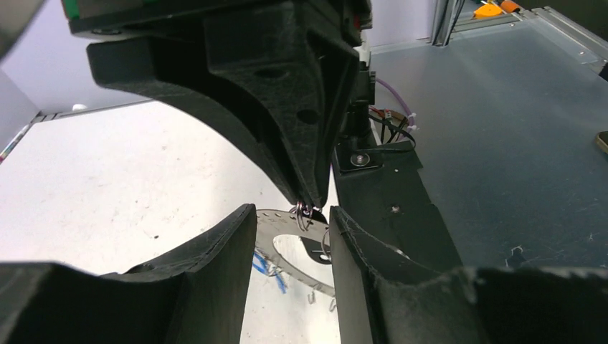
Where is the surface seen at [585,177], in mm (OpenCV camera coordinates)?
(394, 2, 427)

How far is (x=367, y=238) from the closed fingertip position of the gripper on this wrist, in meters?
0.054

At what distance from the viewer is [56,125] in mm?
743

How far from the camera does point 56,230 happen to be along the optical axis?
51.3 centimetres

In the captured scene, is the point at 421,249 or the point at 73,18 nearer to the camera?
the point at 73,18

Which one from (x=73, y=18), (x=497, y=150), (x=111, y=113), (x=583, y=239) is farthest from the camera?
(x=111, y=113)

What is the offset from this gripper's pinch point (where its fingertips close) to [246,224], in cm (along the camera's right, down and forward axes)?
(-1.6, 0.2, -3.0)

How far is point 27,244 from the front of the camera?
0.503 metres

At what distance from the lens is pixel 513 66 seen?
622 mm

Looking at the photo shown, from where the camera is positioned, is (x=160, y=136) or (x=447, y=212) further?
(x=160, y=136)

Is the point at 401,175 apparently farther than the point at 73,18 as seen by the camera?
Yes

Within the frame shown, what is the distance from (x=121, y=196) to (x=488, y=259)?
0.573 meters

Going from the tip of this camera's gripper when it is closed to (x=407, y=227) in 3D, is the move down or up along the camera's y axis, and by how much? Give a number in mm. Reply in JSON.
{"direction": "down", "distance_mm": 53}

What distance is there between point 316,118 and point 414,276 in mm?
57

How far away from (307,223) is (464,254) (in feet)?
0.960

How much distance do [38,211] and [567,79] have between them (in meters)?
0.998

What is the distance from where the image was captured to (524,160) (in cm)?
46.1

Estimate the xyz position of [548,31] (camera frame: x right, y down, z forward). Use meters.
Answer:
(0.550, -0.324, 0.686)

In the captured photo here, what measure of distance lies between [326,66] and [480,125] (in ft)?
1.651

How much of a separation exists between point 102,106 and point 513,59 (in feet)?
3.259

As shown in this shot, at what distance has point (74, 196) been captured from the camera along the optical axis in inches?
22.19

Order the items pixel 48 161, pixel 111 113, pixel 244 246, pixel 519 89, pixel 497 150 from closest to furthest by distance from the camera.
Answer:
pixel 244 246 < pixel 497 150 < pixel 519 89 < pixel 48 161 < pixel 111 113

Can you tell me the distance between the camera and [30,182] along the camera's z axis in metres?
0.609

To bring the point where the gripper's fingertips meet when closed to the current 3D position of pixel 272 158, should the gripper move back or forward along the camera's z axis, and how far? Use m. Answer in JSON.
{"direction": "back", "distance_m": 0.018}

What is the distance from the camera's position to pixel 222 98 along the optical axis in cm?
9.8

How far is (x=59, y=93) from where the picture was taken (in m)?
0.796

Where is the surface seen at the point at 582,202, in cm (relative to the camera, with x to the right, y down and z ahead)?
(36.8, 3.5, 40.3)
